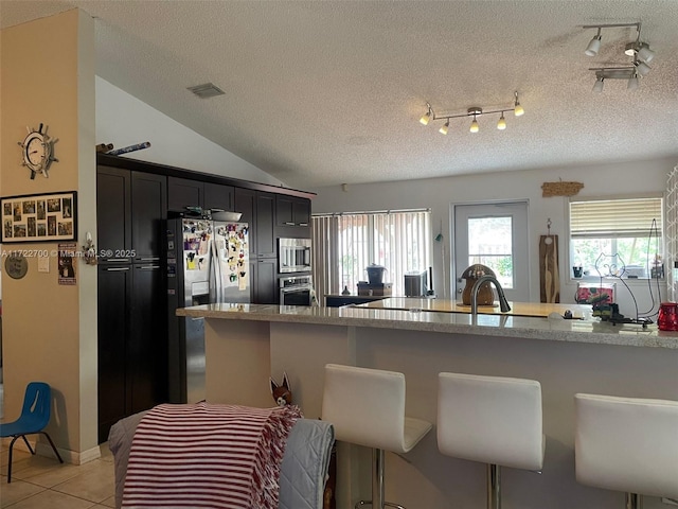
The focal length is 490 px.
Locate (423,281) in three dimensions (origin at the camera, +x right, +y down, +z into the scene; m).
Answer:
(0.96, 0.31, 5.55)

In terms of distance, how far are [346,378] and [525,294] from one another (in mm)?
4186

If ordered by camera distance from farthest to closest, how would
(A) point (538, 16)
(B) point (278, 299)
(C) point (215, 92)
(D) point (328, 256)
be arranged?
(D) point (328, 256) > (B) point (278, 299) > (C) point (215, 92) > (A) point (538, 16)

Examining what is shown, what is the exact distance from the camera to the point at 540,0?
276cm

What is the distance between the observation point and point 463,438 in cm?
183

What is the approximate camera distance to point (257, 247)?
526 cm

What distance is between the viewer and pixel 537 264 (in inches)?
219

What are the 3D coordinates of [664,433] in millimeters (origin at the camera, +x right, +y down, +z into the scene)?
(1008, 552, 1514)

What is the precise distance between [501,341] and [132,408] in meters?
3.01

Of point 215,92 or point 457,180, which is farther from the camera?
point 457,180

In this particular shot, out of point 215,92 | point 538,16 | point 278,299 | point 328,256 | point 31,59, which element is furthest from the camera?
point 328,256

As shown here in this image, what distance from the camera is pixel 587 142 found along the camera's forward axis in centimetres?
473

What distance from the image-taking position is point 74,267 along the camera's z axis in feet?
10.7

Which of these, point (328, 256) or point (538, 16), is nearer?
point (538, 16)

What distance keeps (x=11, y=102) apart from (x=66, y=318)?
1665 millimetres

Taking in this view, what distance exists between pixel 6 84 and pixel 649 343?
432 centimetres

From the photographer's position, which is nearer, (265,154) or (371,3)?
(371,3)

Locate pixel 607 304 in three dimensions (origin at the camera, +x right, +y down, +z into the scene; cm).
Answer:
(115, 22, 210)

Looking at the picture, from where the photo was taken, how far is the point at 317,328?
2.53m

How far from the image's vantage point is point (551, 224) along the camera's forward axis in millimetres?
5504

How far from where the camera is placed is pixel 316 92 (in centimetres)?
415

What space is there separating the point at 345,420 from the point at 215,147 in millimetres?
4197

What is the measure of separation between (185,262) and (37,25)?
6.50ft
